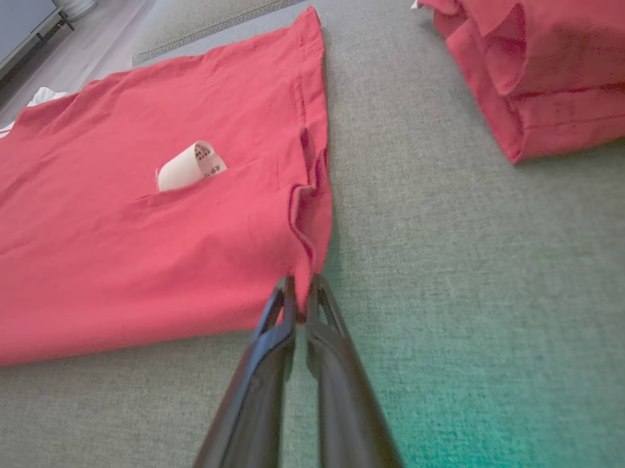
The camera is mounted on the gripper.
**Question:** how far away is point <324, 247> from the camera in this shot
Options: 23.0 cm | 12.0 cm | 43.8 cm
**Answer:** 12.0 cm

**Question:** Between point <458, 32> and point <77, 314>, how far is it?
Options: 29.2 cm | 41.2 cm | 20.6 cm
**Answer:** 20.6 cm

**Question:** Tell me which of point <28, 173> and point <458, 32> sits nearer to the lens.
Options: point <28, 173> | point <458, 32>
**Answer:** point <458, 32>

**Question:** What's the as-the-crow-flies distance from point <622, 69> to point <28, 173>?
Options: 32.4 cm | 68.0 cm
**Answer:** 32.4 cm

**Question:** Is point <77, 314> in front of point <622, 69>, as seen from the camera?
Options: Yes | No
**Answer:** No

